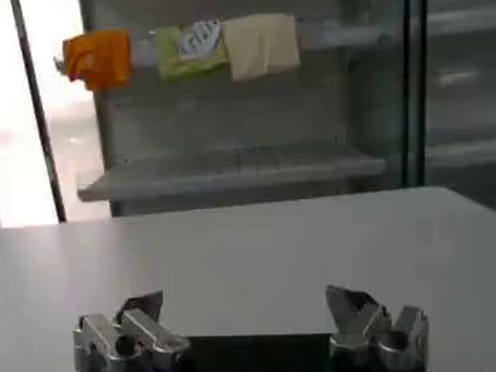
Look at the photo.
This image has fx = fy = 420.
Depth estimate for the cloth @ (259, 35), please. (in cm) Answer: I'd say 110.3 centimeters.
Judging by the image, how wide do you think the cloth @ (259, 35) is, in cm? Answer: Around 18.4 centimeters, I'd say.
